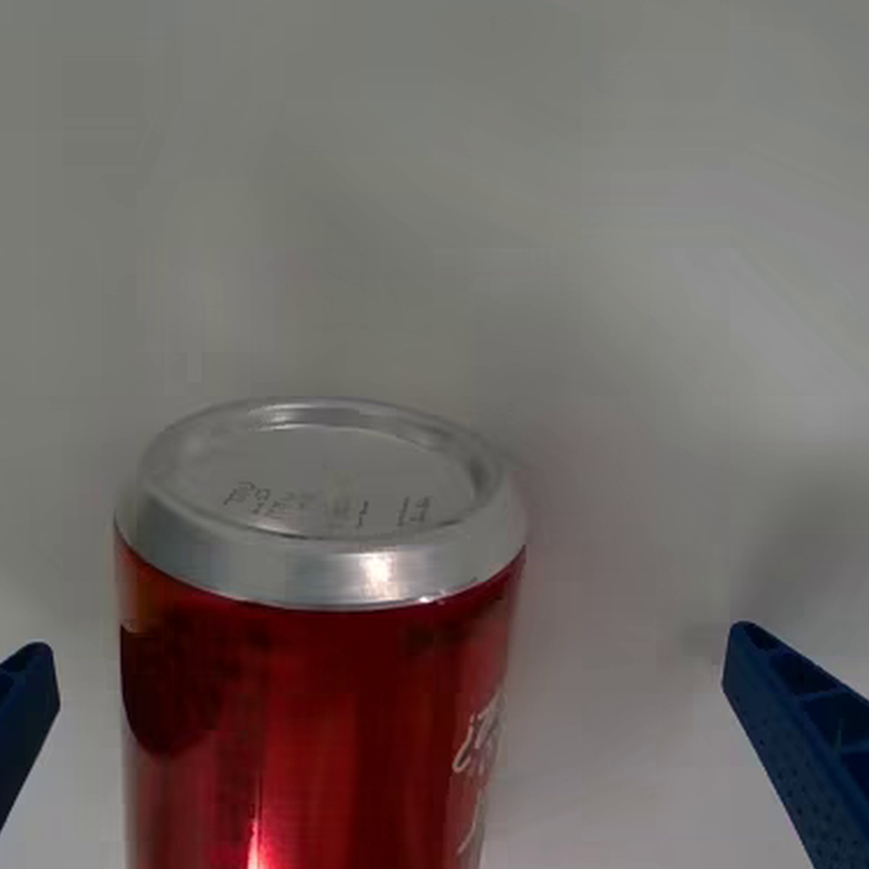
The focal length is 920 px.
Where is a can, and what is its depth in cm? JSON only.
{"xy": [318, 770], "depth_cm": 10.4}
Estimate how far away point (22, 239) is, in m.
0.142
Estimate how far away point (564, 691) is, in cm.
14.9
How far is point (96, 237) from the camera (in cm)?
13.9
